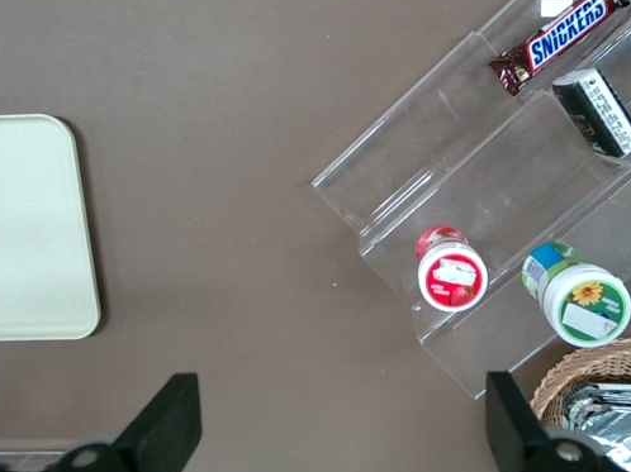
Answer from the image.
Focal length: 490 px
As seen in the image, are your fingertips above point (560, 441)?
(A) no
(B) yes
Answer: B
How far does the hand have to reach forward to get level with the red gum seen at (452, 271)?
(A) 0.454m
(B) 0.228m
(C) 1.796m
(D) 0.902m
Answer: B
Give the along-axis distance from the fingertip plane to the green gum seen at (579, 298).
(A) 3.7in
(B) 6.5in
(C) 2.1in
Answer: B
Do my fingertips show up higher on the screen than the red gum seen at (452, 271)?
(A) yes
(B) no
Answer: B
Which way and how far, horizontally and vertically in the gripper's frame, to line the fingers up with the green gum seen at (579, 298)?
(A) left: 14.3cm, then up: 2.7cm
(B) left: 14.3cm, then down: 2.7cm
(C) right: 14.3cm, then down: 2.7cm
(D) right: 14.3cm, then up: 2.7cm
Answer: C
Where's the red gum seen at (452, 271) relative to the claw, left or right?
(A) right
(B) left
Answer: A
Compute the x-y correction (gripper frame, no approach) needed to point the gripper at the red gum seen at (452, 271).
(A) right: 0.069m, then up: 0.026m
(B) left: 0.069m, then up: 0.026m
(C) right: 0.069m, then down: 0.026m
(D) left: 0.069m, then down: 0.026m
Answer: C
